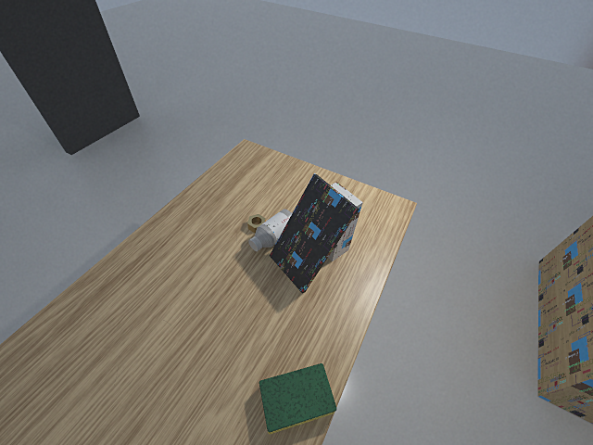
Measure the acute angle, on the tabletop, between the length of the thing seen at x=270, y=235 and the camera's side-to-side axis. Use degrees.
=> 46°
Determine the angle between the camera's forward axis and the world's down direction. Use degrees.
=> 41°
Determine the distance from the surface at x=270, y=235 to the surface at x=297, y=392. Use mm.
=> 300mm
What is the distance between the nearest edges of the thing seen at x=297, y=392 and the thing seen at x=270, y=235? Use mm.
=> 251mm
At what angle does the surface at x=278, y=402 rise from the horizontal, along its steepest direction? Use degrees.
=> 0°
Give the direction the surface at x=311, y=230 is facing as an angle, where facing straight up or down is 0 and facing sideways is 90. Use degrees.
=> 59°
